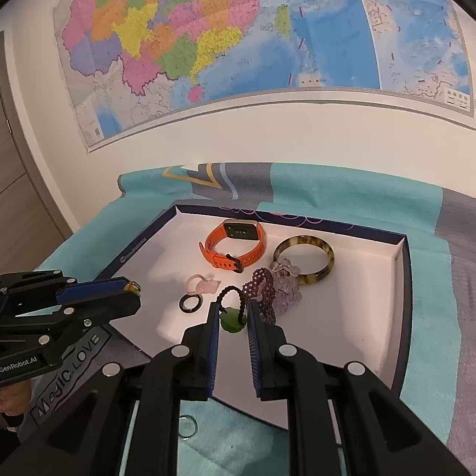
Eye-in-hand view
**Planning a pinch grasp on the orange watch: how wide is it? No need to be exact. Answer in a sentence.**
The estimated width of the orange watch is 67 mm.

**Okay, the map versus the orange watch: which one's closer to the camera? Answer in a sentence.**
Comparing how far the map and the orange watch are from the camera, the nearer is the orange watch.

